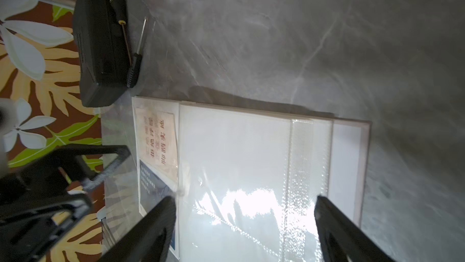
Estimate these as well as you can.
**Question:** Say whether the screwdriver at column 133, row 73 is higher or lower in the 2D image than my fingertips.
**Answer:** higher

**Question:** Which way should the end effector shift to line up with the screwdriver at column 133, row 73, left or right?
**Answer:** left

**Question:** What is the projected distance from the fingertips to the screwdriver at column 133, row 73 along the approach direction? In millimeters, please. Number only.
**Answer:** 276

